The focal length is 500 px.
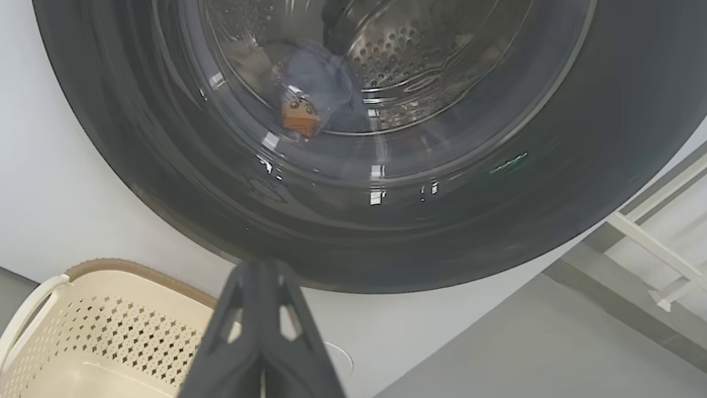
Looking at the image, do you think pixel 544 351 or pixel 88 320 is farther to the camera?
pixel 544 351

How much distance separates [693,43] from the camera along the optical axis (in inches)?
13.17

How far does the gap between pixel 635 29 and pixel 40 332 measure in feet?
1.723

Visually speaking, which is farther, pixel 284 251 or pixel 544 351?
pixel 544 351

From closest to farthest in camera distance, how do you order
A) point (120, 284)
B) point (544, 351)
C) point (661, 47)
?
point (661, 47) < point (120, 284) < point (544, 351)

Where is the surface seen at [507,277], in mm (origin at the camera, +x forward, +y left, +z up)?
(525, -152, -79)

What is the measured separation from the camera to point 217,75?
40.1 centimetres

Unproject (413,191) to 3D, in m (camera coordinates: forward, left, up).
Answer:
(0.431, -0.049, 0.006)

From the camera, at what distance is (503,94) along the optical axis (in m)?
0.411

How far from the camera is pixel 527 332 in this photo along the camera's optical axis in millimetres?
1135

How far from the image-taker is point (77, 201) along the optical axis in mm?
446

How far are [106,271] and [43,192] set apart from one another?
0.099 meters

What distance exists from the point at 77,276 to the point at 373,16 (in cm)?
35.8

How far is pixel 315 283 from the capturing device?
44.8 cm

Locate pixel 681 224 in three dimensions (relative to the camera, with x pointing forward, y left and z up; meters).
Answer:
(1.414, -0.850, -0.067)

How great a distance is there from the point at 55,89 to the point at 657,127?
45.6 cm

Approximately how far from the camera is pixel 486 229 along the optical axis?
16.64 inches

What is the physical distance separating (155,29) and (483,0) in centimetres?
25.3

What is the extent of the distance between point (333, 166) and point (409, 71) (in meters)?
0.108

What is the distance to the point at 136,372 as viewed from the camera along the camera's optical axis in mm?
531

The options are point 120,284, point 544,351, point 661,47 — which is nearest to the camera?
point 661,47

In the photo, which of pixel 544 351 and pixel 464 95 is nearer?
pixel 464 95

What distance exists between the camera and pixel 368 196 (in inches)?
17.00
